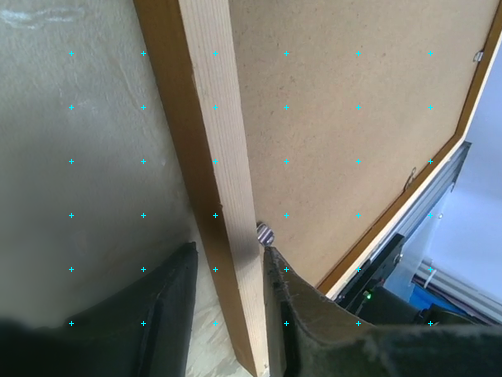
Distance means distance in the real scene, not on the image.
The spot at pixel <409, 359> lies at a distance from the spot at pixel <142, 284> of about 7.9 cm.
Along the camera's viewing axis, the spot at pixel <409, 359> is 3.1 cm out.
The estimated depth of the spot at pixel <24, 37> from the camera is 7.6 cm.
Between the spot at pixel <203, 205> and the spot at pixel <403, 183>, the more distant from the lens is the spot at pixel <403, 183>.
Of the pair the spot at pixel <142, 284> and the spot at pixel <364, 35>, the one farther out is the spot at pixel <364, 35>.
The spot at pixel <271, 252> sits 13.1 cm from the camera.
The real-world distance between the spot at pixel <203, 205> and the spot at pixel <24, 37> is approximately 7.4 cm.
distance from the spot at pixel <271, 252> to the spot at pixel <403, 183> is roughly 23.0 cm
